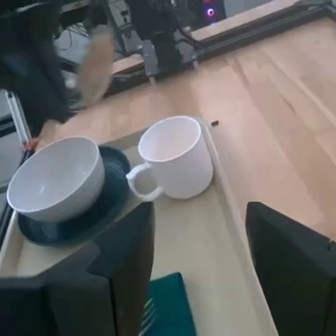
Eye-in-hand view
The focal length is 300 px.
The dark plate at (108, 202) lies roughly 364mm from the fingertips.
